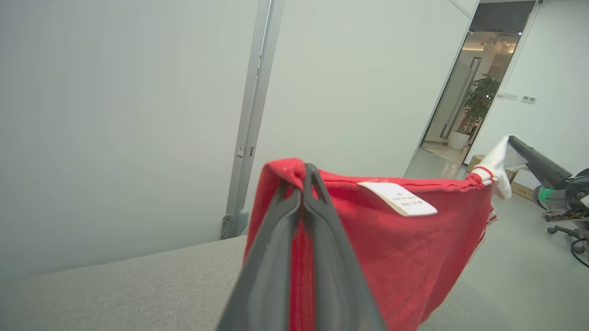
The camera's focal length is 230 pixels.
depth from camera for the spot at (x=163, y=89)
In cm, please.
approximately 45.9 cm

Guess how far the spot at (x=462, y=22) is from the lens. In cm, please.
approximately 87.6 cm

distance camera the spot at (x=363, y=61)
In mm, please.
approximately 709 mm

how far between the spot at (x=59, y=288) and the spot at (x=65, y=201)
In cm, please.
approximately 19.8 cm

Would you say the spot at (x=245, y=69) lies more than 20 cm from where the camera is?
yes

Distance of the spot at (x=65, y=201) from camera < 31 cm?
no

